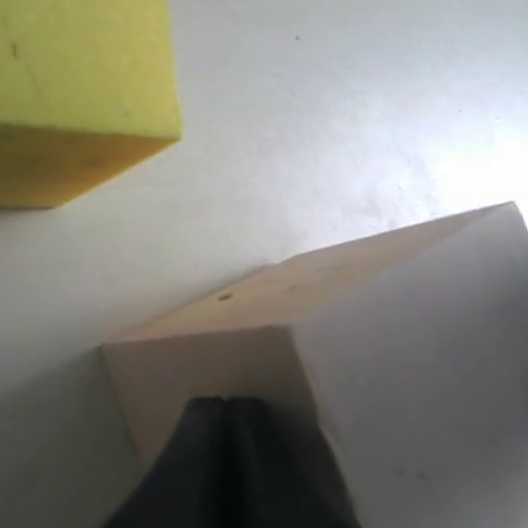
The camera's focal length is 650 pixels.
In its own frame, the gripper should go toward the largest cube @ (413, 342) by 0.03 metres right and 0.02 metres up.
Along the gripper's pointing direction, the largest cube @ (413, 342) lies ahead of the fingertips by 0.01 metres.
